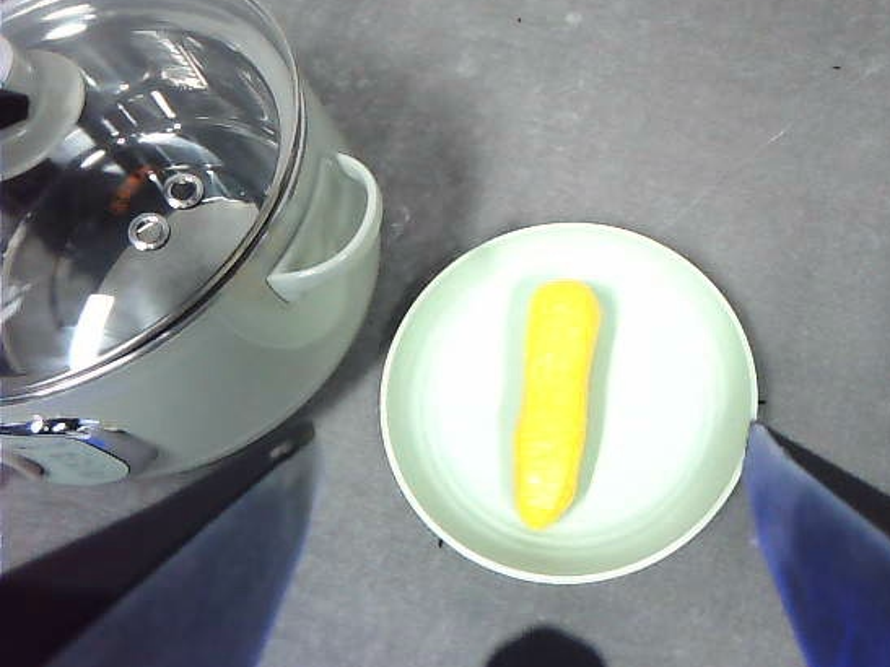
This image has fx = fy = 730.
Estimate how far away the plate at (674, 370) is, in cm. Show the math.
Actual size: about 19.7 cm
Opposite edges: (521, 578), (611, 229)
Size in pixels = sqrt((611 - 521)^2 + (578 - 229)^2) = 360 px
Distance = focal length * actual size / size in pixels = 730 * 19.7 / 360 = 39.9 cm
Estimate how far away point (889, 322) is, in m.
0.412
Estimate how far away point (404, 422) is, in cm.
39.8
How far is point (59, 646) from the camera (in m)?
0.067
